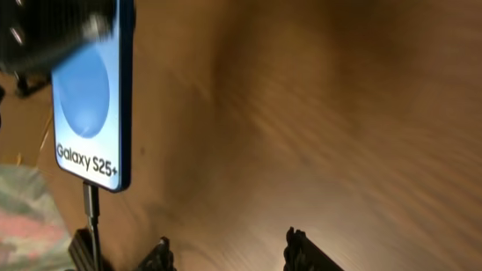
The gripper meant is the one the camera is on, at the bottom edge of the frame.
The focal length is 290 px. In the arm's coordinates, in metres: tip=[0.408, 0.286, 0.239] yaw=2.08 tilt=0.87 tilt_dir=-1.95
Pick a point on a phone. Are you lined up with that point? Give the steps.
Phone: pixel (92, 77)
Going straight down, the gripper lands at: (364, 233)
Gap right in the picture ≈ -0.081 m
Gap up in the picture ≈ 0.087 m
Picture right, in the arm's axes = (cos(yaw), sin(yaw)) = (cos(2.08), sin(2.08)) = (-0.487, 0.873)
Picture up, in the arm's axes = (-sin(yaw), cos(yaw)) = (-0.873, -0.487)
Move = gap right · picture right + gap up · picture up = -0.081 · (-0.487, 0.873) + 0.087 · (-0.873, -0.487) = (-0.037, -0.113) m
Target = tip + move = (0.408, 0.286) + (-0.037, -0.113) = (0.371, 0.173) m
Length of the move = √((-0.037)² + (-0.113)²) = 0.119 m
Lined up (within 0.02 m)? 0.119 ≥ 0.02, so no
